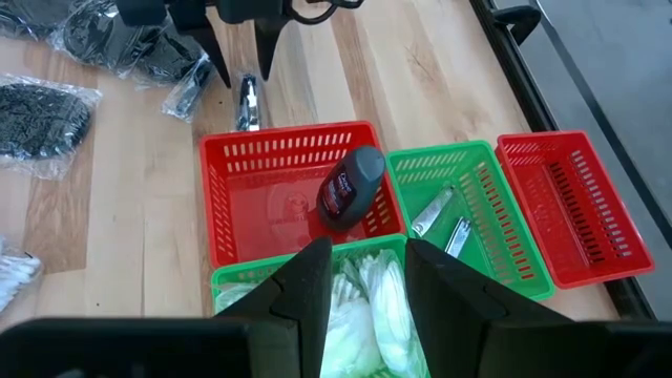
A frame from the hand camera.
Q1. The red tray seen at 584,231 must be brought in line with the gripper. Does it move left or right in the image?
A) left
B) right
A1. A

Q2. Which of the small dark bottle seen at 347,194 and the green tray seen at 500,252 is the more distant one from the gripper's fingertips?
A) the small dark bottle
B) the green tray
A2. B

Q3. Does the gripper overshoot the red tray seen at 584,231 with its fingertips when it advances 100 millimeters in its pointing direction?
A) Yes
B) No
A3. B

